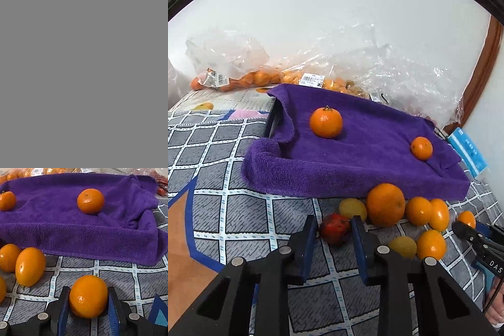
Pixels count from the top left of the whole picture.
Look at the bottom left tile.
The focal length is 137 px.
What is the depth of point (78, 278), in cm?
13.7
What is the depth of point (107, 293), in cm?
10.7
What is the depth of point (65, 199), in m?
0.243
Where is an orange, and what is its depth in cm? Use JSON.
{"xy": [88, 297], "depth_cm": 9.8}
